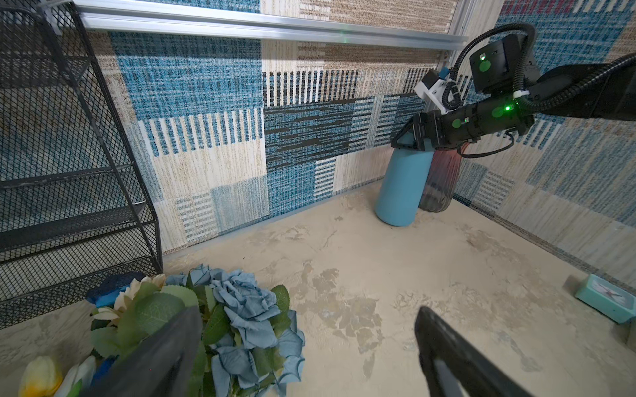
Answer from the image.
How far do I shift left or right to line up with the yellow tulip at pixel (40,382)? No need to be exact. 299mm left
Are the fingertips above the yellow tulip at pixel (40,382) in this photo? yes
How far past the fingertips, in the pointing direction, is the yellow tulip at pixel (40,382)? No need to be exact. 77mm
